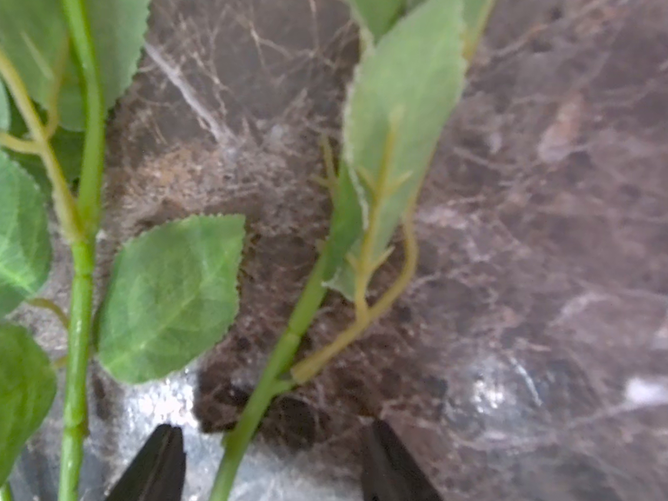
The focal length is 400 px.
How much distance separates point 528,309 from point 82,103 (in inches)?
4.29

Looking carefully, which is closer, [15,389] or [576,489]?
[15,389]

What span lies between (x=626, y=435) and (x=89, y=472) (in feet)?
0.450

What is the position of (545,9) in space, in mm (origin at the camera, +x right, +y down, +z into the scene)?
(42, -46, 86)

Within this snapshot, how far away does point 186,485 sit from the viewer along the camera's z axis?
109 mm

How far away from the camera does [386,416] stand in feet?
0.341

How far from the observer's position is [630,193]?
9.3 cm

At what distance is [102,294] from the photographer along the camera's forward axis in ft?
0.320

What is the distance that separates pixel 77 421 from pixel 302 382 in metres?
0.060

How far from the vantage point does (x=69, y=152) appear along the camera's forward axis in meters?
0.078

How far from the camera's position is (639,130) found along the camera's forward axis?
0.091m

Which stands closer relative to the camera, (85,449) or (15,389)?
(15,389)

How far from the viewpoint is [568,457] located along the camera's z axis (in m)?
0.105

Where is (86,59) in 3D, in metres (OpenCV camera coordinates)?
(-0.054, -0.039, 0.076)

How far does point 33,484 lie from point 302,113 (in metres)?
0.129

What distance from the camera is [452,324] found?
0.325 ft

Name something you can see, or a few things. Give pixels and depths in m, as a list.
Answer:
- counter [621, 173]: 0.092 m
